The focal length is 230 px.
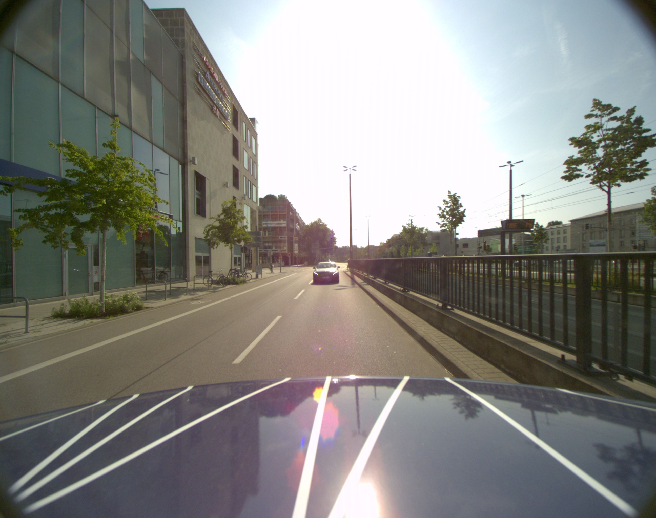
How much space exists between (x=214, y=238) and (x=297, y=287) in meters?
7.46

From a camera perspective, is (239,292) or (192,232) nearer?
(239,292)

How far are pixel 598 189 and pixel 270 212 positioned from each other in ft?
236

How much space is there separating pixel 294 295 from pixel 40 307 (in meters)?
9.77

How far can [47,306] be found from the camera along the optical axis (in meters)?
9.06

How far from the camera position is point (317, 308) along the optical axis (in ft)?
26.7

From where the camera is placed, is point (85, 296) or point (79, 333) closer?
point (79, 333)

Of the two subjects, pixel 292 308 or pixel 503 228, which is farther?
pixel 503 228

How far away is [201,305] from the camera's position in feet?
31.9

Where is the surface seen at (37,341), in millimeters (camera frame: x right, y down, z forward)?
(-6853, 1866, 5408)

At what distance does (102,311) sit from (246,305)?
4.36 metres

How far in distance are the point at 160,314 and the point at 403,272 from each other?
27.8 feet

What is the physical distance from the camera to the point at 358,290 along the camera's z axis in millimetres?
12103

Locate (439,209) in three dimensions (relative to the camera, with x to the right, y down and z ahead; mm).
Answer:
(8823, -4144, 18376)

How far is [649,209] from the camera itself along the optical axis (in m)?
17.4

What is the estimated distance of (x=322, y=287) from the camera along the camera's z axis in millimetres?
13912

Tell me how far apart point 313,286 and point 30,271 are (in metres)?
12.0

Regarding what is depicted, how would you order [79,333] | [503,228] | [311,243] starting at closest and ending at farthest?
[79,333], [503,228], [311,243]

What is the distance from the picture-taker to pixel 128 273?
12.8m

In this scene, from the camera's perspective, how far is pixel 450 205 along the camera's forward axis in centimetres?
1781

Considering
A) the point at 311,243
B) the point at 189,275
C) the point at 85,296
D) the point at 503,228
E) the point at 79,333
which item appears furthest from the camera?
the point at 311,243

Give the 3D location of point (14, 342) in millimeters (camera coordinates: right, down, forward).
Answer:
(-7188, 1850, 5262)

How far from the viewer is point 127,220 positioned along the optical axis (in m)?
8.20
